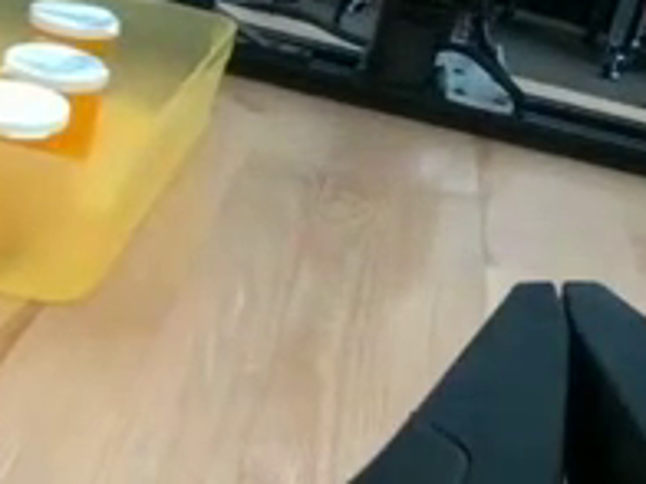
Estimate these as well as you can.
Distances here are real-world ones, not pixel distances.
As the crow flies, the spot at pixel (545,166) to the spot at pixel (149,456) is 43.1 cm.
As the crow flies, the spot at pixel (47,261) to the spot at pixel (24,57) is 11.0 cm.
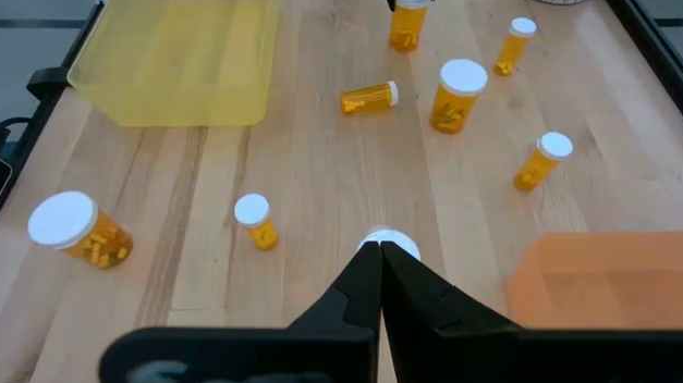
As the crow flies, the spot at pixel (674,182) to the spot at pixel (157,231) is 50.6 cm.
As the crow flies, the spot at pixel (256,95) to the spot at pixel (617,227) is 36.6 cm.
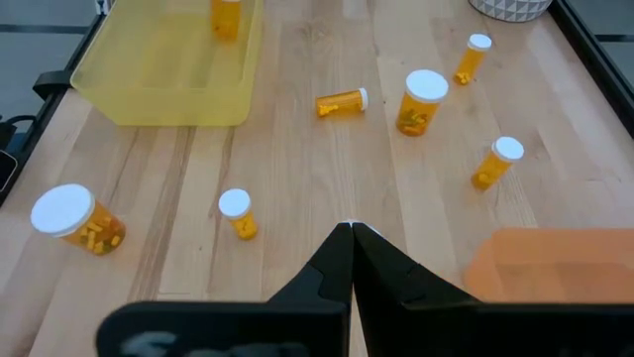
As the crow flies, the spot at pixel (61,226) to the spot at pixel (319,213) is 22.0 cm.
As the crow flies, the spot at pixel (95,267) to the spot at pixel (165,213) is 7.7 cm.
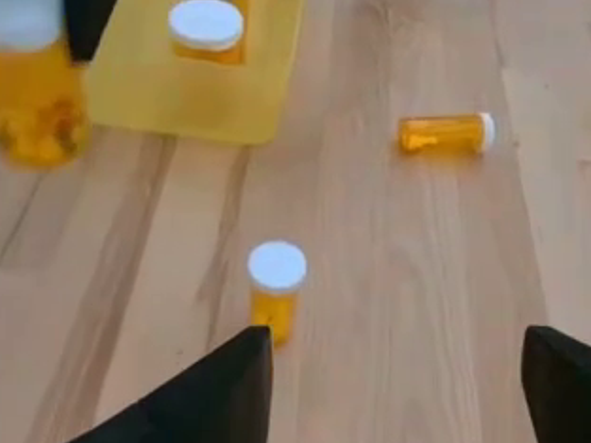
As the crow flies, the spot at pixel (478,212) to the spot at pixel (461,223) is 1.7 cm.
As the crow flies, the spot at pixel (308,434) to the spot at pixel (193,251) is 12.3 cm.
